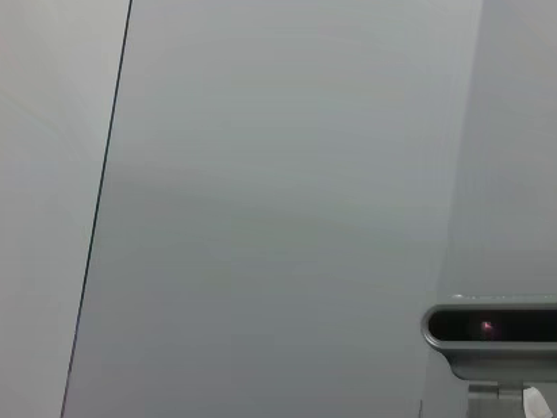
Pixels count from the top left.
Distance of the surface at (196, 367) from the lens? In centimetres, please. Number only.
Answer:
88.5
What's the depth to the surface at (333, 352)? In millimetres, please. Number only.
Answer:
880
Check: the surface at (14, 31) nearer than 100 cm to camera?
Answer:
yes
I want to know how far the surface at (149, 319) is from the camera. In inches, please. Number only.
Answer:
35.1
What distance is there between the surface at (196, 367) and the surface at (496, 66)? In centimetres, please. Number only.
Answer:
45.6
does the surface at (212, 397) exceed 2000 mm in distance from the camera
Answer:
no
